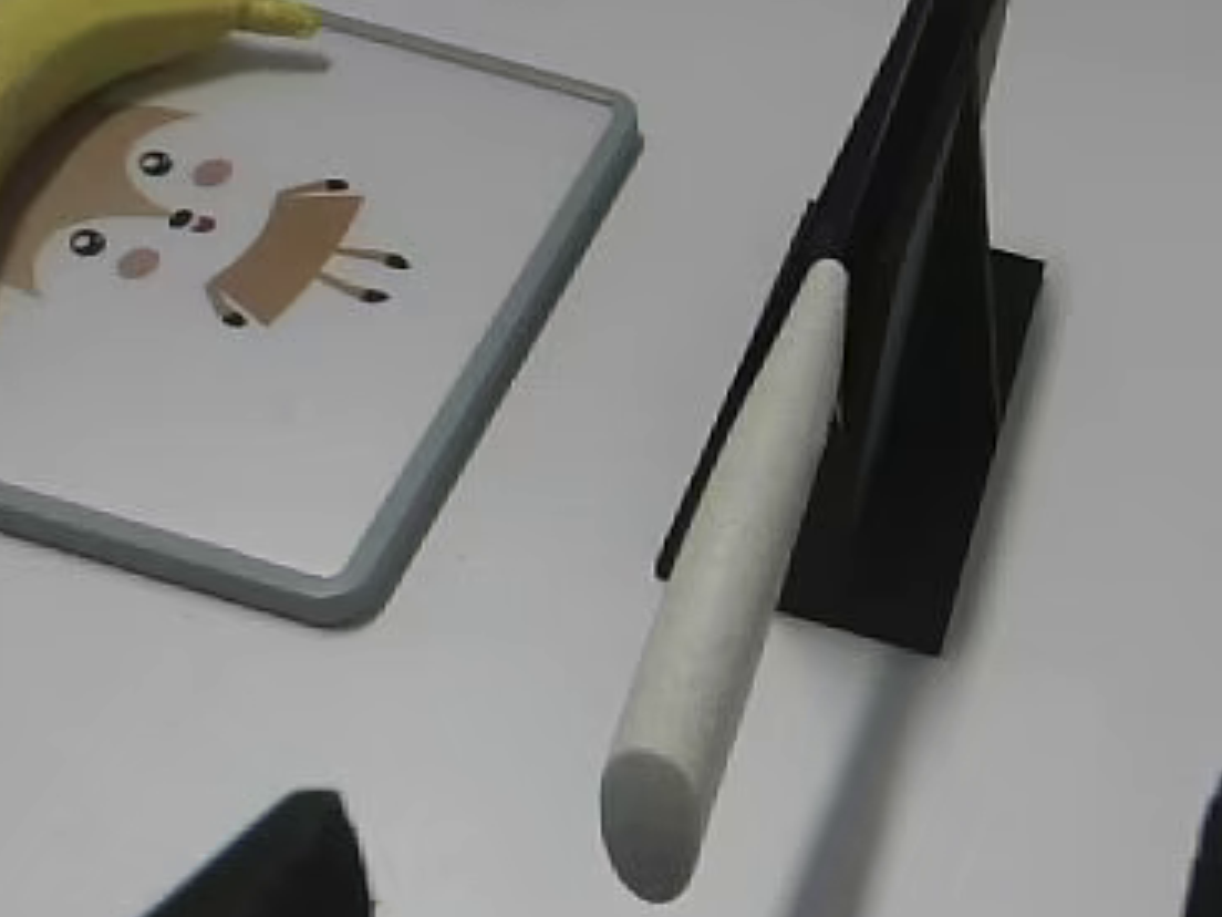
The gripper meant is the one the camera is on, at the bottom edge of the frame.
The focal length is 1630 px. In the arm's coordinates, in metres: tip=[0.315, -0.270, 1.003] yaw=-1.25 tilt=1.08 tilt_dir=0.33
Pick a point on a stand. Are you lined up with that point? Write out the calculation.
Stand: pixel (918, 400)
Spot straight below the gripper: below the picture
Error right in the picture ≈ 0.040 m
Error up in the picture ≈ 0.259 m
Picture right, in the arm's axes = (cos(yaw), sin(yaw)) = (cos(-1.25), sin(-1.25)) = (0.315, -0.949)
Picture up, in the arm's axes = (-sin(yaw), cos(yaw)) = (0.949, 0.315)
Move = error right × picture right + error up × picture up = 0.040 × (0.315, -0.949) + 0.259 × (0.949, 0.315) = (0.258, 0.044) m
Goal = tip + move = (0.315, -0.270) + (0.258, 0.044) = (0.573, -0.226) m
Distance to move = √(0.258² + 0.044²) = 0.262 m
Lined up (within 0.02 m)? 0.262 ≥ 0.02, so no
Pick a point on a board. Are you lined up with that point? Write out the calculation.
Board: pixel (456, 423)
Spot straight below the gripper: below the picture
Error right in the picture ≈ -0.084 m
Error up in the picture ≈ 0.245 m
Picture right, in the arm's axes = (cos(yaw), sin(yaw)) = (cos(-1.25), sin(-1.25)) = (0.315, -0.949)
Picture up, in the arm's axes = (-sin(yaw), cos(yaw)) = (0.949, 0.315)
Move = error right × picture right + error up × picture up = -0.084 × (0.315, -0.949) + 0.245 × (0.949, 0.315) = (0.206, 0.157) m
Goal = tip + move = (0.315, -0.270) + (0.206, 0.157) = (0.521, -0.113) m
Distance to move = √(0.206² + 0.157²) = 0.259 m
Lined up (within 0.02 m)? 0.259 ≥ 0.02, so no
